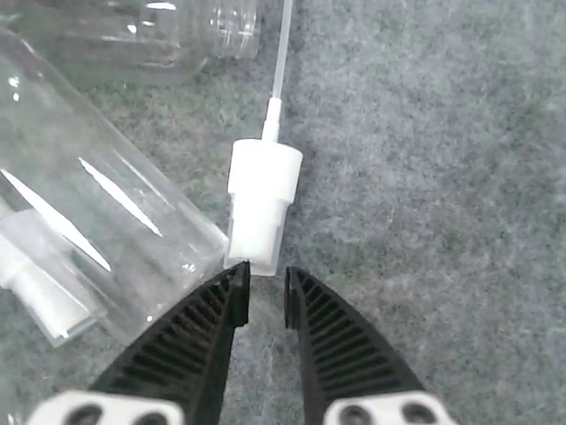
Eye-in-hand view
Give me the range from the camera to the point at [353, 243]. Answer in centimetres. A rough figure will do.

14 cm.

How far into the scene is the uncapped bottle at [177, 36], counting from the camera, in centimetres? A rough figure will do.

15 cm.

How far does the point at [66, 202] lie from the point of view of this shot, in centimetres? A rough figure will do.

14 cm.

